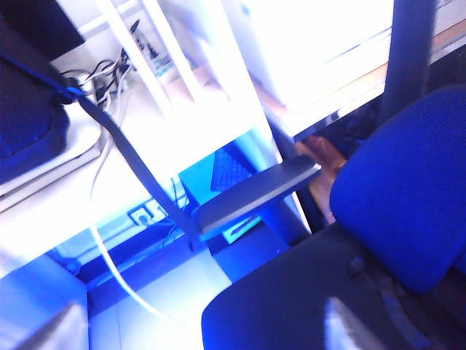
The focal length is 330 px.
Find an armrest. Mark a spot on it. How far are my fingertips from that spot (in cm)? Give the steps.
Where the fingertips would meet: pixel (206, 303), depth: about 9.6 cm
Armrest: pixel (250, 196), depth: about 60.2 cm
Ahead = object depth - fingertip depth = 60.2 - 9.6 = 50.6 cm
Right of the fingertips: about 3.2 cm
Down from the fingertips: about 0.4 cm
Straight-line distance = sqrt(ahead^2 + right^2 + down^2) = sqrt(50.6^2 + 3.2^2 + 0.4^2) = 50.7 cm
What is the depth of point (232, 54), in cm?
50.9
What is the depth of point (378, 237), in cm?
54.8
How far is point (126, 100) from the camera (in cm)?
87.0
